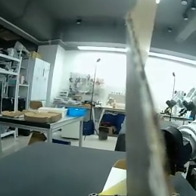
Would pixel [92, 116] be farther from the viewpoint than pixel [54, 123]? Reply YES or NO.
YES
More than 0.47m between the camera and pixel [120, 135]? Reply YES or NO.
YES
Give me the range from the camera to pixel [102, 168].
I'd estimate 0.53m.
